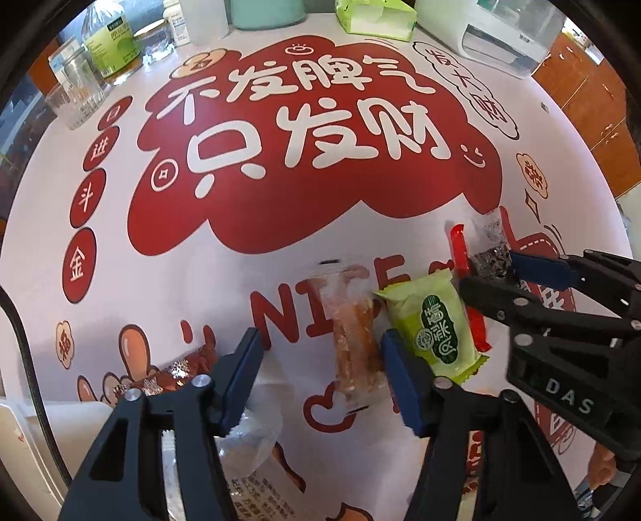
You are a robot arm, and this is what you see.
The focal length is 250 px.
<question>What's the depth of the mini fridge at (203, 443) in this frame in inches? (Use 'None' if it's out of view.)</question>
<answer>None</answer>
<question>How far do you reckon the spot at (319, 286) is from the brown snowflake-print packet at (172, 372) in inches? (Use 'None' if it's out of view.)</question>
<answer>3.8 in.</answer>
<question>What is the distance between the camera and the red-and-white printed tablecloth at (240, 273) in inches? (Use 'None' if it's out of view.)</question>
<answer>5.2 in.</answer>
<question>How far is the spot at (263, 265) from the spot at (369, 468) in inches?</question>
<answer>5.3 in.</answer>
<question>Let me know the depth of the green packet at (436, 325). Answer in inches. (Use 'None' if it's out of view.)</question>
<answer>4.5 in.</answer>
